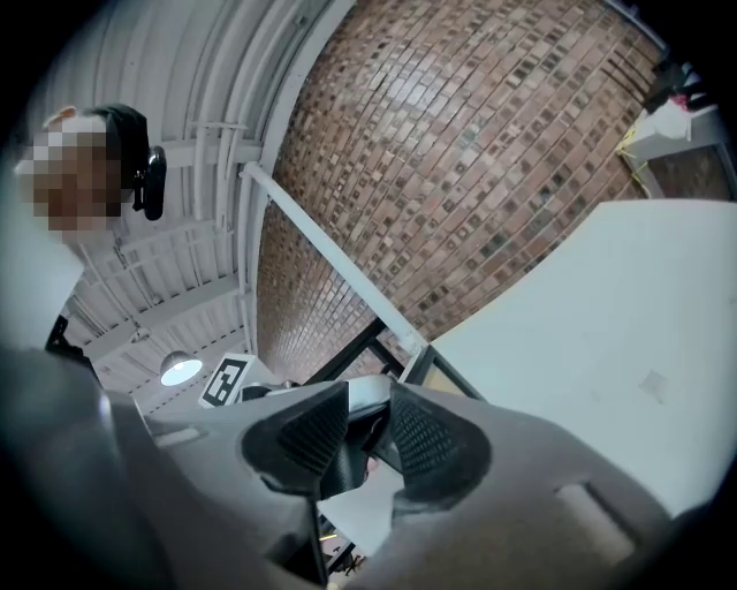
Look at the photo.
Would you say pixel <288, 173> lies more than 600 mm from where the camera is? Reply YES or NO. YES
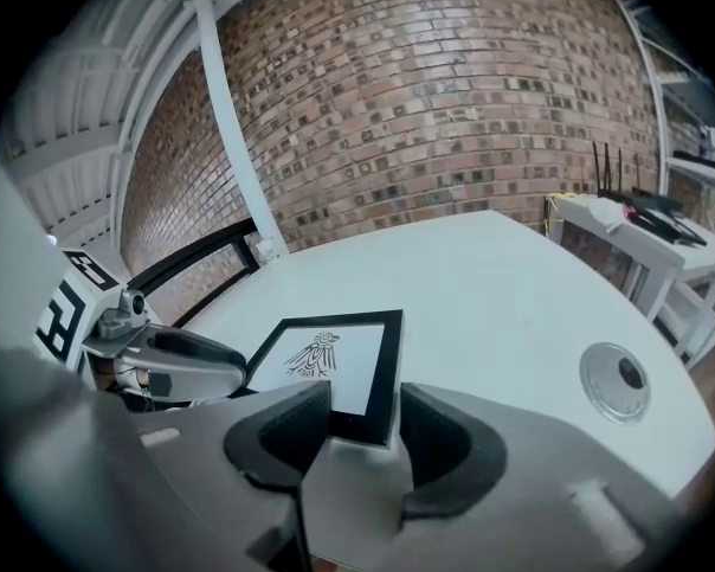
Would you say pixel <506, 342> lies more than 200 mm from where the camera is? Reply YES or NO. NO
